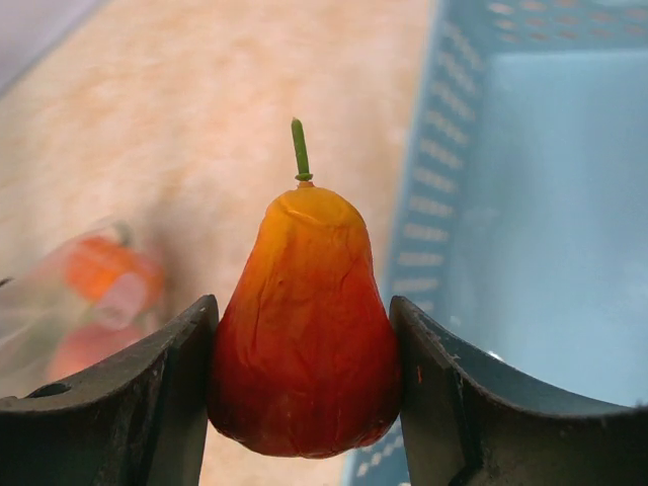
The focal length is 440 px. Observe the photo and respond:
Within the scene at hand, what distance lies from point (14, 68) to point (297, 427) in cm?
74.4

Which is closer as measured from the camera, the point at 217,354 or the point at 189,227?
the point at 217,354

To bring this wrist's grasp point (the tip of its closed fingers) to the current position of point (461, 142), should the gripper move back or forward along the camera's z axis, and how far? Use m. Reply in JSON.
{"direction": "forward", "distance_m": 0.113}

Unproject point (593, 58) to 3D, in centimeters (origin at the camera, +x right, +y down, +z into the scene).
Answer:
(15.2, -10.4, 24.6)

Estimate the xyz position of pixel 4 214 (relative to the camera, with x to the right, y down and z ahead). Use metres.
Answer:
(-0.471, -0.043, 0.635)

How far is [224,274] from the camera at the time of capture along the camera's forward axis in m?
0.396

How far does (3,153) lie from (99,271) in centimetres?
43.9

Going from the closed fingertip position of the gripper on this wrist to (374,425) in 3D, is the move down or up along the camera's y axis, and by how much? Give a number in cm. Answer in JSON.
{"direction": "down", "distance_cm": 2.6}

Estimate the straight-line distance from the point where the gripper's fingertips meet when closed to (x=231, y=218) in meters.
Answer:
0.260

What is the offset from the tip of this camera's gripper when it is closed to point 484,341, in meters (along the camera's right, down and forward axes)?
(0.106, 0.040, 0.125)

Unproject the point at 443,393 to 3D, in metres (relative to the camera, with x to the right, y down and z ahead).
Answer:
(0.024, 0.030, 0.087)

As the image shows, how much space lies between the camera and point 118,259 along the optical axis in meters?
0.365

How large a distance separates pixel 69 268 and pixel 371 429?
1.086 ft

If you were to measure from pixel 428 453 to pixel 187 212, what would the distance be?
1.212ft

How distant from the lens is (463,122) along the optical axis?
26.0 cm

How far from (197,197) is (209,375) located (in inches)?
12.80

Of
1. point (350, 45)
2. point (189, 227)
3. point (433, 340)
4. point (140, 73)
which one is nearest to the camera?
point (433, 340)

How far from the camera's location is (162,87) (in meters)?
0.449

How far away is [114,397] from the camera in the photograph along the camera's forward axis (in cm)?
6.7

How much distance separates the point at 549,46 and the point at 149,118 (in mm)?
378

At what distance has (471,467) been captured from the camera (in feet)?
0.238

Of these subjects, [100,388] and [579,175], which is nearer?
[100,388]

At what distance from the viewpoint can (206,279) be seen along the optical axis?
0.408 meters

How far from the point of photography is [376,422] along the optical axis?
113 mm

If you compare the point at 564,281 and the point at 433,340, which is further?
the point at 564,281

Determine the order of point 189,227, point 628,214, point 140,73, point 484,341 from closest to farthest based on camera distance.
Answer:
point 628,214
point 484,341
point 189,227
point 140,73

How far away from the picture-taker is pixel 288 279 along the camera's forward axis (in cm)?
11.6
